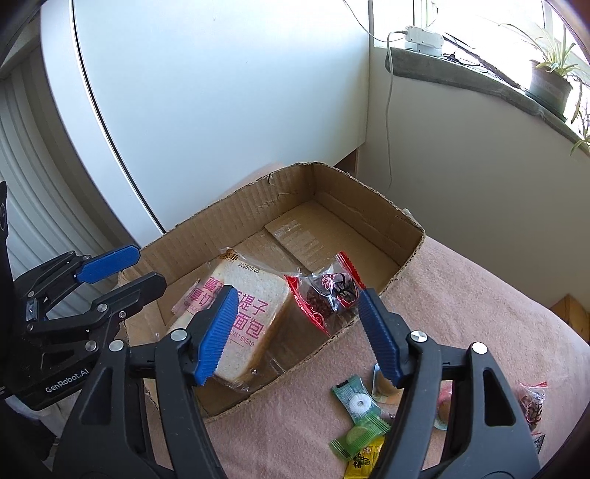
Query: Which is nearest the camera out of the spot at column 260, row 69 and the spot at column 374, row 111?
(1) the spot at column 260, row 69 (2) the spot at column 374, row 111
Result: 1
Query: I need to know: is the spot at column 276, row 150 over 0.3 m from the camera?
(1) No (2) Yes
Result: 2
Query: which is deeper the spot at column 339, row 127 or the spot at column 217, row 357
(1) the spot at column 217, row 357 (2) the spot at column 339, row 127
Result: 2
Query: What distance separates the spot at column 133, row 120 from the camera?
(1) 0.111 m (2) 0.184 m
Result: 2
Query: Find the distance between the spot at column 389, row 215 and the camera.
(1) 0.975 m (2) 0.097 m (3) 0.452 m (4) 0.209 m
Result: 4
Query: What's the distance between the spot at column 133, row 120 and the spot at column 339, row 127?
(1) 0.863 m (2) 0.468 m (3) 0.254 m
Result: 2
